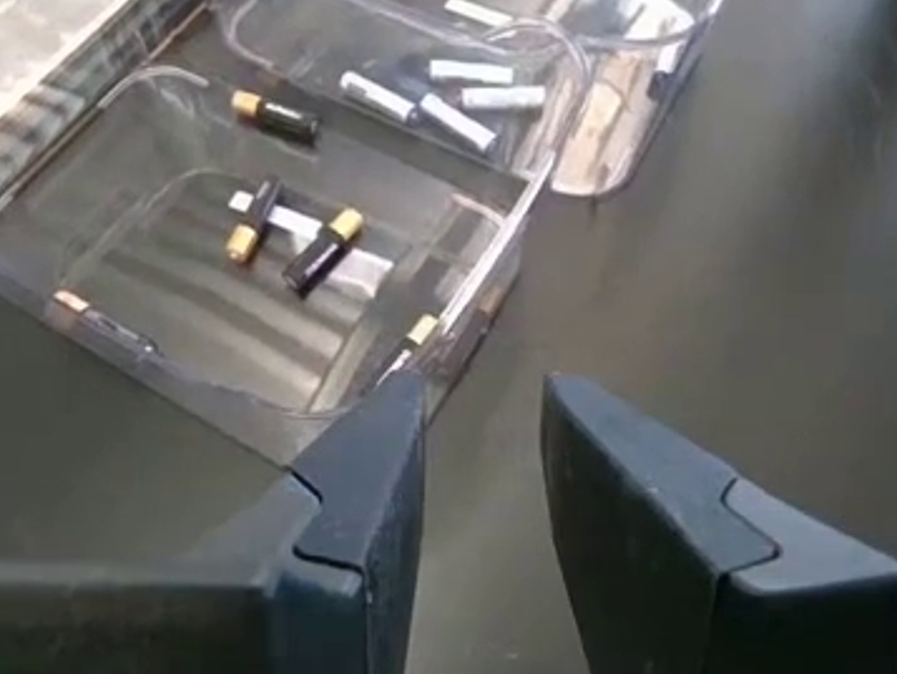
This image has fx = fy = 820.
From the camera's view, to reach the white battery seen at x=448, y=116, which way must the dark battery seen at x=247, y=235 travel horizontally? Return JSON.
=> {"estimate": "right"}
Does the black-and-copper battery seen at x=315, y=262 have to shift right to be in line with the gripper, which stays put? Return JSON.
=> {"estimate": true}
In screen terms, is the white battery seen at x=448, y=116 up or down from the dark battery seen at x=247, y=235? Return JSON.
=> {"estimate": "up"}
